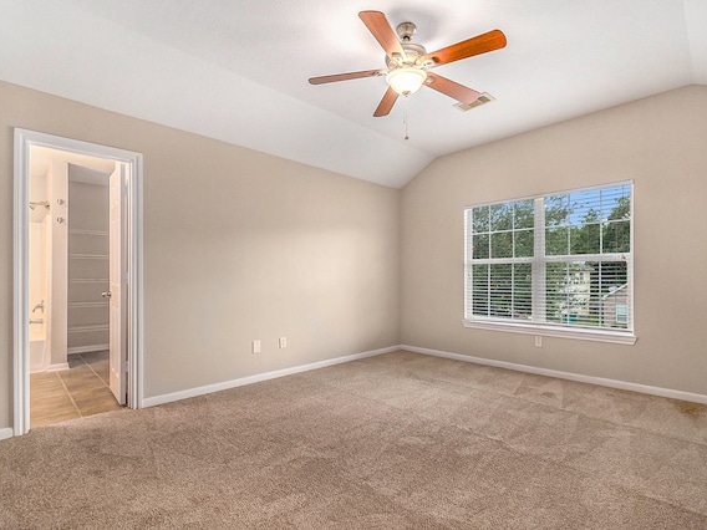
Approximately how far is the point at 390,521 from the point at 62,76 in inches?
144

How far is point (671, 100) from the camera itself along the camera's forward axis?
346 centimetres

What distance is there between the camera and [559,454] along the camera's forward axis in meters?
2.46

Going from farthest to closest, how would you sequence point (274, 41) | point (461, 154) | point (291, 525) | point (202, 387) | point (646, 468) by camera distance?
point (461, 154) → point (202, 387) → point (274, 41) → point (646, 468) → point (291, 525)

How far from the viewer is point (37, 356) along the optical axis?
4.99 metres

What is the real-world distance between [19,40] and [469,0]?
2.91m

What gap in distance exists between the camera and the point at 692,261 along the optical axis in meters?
3.36

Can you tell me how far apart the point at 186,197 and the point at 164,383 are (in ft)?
5.68

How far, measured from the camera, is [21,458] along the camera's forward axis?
2536 mm

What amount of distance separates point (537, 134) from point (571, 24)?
6.45ft

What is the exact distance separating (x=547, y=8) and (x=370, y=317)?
4037 millimetres

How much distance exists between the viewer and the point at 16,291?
2885 mm

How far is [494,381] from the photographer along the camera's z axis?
4.09 m

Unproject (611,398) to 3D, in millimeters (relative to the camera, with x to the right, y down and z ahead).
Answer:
(2389, 1236, 3462)

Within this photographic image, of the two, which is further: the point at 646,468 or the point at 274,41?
the point at 274,41

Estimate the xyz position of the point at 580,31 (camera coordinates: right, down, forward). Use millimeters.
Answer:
(1566, -1606, 2590)

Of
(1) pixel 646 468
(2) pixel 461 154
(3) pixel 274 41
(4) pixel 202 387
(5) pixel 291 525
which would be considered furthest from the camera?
(2) pixel 461 154

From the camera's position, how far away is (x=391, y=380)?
422 centimetres

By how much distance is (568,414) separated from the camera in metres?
3.12

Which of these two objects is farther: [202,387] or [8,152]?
[202,387]

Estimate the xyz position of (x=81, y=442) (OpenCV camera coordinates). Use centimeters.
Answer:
(-189, 123, 278)

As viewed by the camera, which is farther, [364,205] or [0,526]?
[364,205]

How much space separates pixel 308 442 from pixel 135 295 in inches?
78.2
